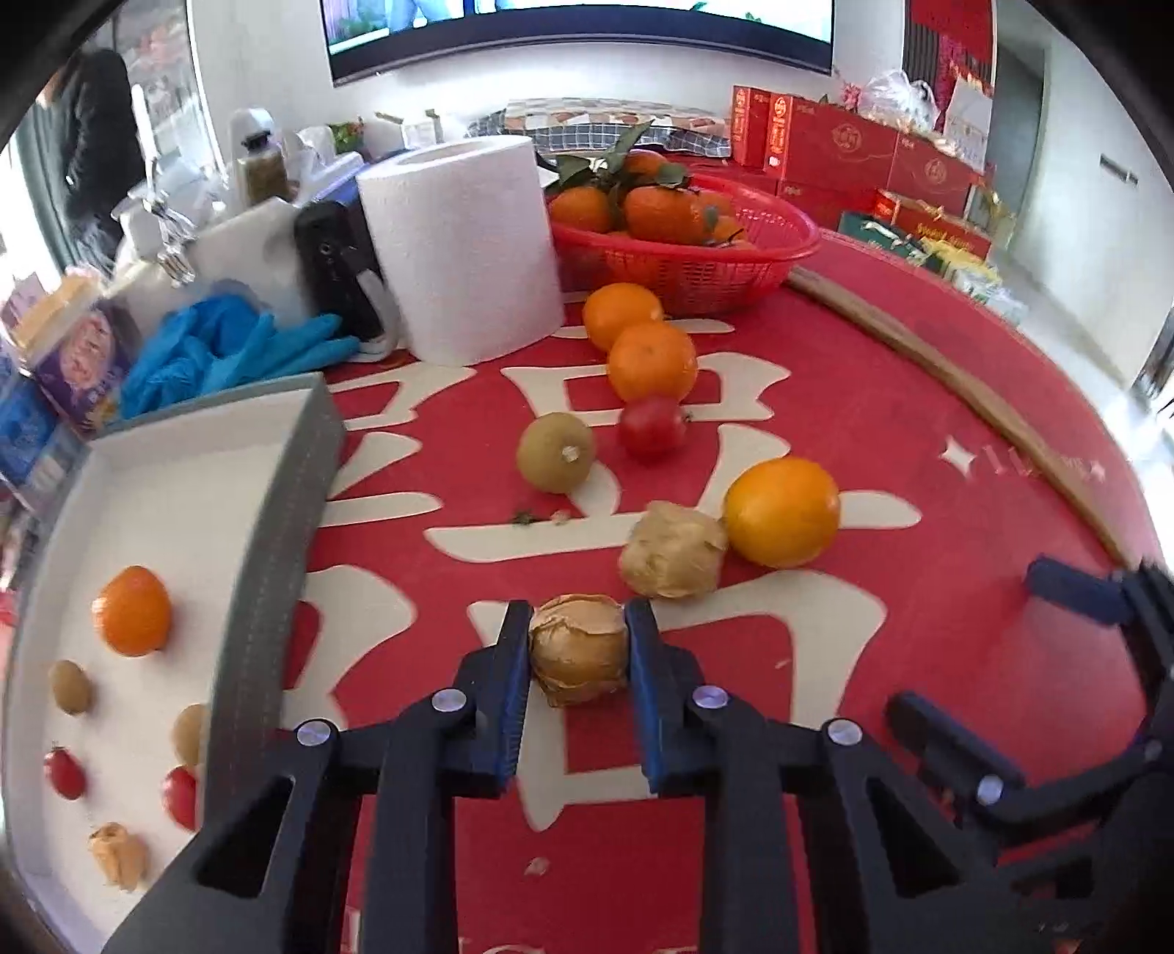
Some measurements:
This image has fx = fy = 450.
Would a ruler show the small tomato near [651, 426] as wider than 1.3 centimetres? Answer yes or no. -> yes
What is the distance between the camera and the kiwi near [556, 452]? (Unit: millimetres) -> About 140 millimetres from the camera.
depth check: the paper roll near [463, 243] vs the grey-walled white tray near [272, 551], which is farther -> That would be the paper roll.
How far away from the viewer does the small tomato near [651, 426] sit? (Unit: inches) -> About 6.0 inches from the camera.
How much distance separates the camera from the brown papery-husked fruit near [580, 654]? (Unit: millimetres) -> Close to 103 millimetres.
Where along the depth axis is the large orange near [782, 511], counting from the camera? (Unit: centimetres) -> I'd estimate 11.8 centimetres.
